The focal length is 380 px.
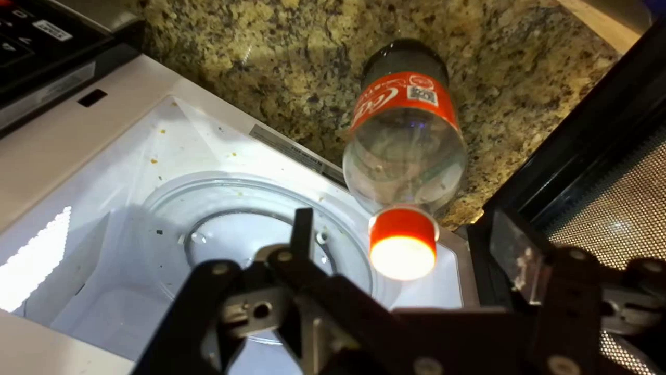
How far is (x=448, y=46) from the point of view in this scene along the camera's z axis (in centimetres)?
32.2

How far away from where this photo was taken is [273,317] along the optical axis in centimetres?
11.7

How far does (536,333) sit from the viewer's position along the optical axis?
0.259 ft

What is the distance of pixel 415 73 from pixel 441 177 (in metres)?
0.086

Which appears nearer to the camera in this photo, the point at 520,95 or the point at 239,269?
the point at 239,269

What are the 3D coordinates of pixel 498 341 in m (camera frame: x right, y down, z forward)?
(0.037, 0.035, 0.086)

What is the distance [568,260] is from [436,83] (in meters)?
0.173

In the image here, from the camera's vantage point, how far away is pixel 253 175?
36.1cm

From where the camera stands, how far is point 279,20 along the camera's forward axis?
1.079 ft

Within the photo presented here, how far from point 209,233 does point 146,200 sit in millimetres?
72

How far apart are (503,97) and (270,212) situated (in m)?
0.243

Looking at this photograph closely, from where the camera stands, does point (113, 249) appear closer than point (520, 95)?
No

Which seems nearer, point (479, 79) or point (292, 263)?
point (292, 263)

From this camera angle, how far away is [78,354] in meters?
0.186

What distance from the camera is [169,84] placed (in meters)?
0.329

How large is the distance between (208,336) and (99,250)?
1.178ft

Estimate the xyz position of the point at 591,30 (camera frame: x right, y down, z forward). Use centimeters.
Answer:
(20.3, -12.5, 30.3)

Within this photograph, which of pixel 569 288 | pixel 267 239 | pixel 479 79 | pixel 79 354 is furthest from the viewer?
pixel 267 239

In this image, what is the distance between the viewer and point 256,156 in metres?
0.348

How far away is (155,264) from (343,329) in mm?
434

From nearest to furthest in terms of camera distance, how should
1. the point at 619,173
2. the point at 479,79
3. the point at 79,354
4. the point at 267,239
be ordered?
the point at 79,354, the point at 619,173, the point at 479,79, the point at 267,239

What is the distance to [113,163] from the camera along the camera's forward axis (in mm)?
290

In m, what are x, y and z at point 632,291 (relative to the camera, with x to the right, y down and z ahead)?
(0.086, 0.030, 0.111)
